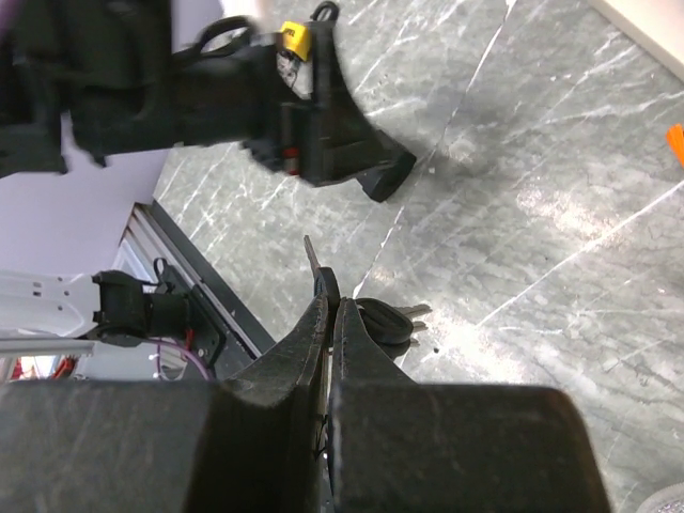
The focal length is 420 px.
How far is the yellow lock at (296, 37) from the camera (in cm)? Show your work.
Real size ≈ 4.0 cm
Edge pixels: (296, 24), (296, 55)
Apparent size = 55 - 24 = 31 px
Depth = focal length × real size / apparent size = 420 × 4.0 / 31 = 54.2 cm
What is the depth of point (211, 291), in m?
0.601
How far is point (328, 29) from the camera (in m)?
0.249
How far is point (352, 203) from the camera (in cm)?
45.1
